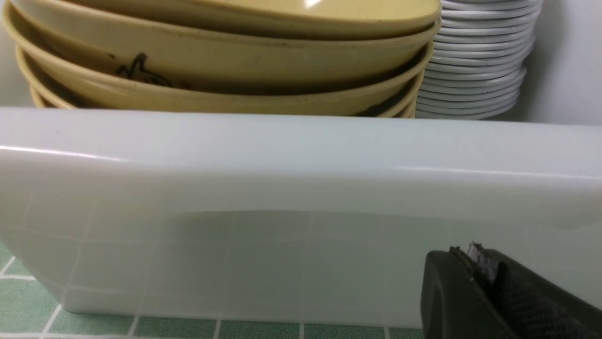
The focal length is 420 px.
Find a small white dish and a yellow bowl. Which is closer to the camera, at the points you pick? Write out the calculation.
Small white dish: pixel (456, 105), depth ≈ 35.5 cm
Yellow bowl: pixel (151, 52), depth ≈ 14.8 cm
Comparison: 14.8 < 35.5
Closer: yellow bowl
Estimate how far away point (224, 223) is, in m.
0.163
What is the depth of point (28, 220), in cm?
16.9
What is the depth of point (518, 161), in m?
0.133
